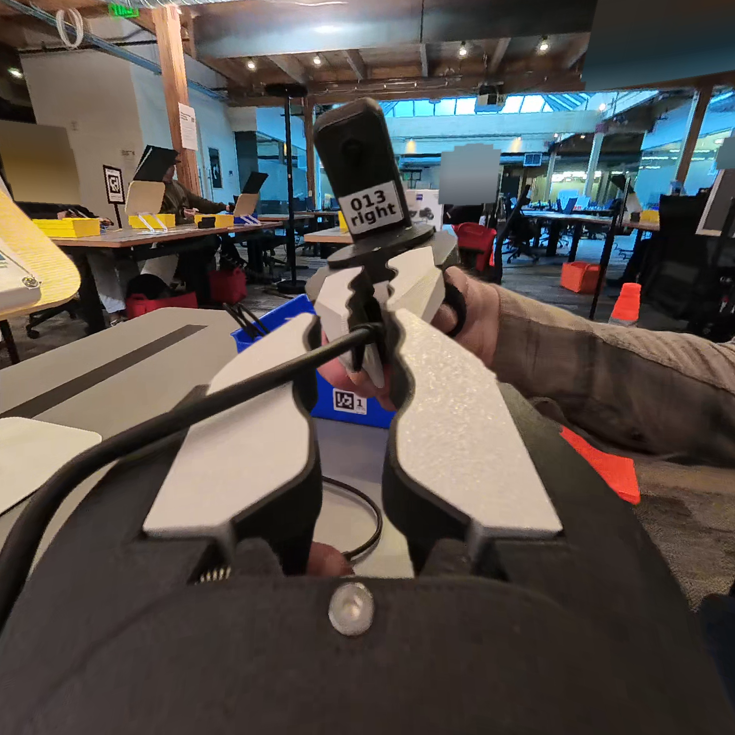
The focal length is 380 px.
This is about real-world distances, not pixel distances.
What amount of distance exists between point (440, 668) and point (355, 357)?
0.104 meters

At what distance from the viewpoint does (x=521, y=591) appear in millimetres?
54

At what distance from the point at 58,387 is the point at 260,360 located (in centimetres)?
59.0

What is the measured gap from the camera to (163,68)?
372.2 centimetres

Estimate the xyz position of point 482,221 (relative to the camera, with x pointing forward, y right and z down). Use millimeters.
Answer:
(2962, 901, -1169)

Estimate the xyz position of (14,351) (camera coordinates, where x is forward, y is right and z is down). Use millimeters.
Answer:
(1497, -1454, -72)

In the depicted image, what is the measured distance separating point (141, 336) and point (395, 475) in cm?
79.2

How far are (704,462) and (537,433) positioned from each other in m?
0.358

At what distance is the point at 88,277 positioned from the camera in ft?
7.266

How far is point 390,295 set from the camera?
0.172 meters

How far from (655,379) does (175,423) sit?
0.349 m

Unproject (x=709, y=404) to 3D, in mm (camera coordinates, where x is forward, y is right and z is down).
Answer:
(308, 266, 27)

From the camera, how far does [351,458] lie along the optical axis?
398 mm

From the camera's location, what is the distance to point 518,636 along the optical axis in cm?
4.9

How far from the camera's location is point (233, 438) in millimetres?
78

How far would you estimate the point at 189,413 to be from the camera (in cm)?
8.0

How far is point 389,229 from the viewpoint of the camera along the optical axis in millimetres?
268

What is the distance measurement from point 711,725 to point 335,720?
0.043 m
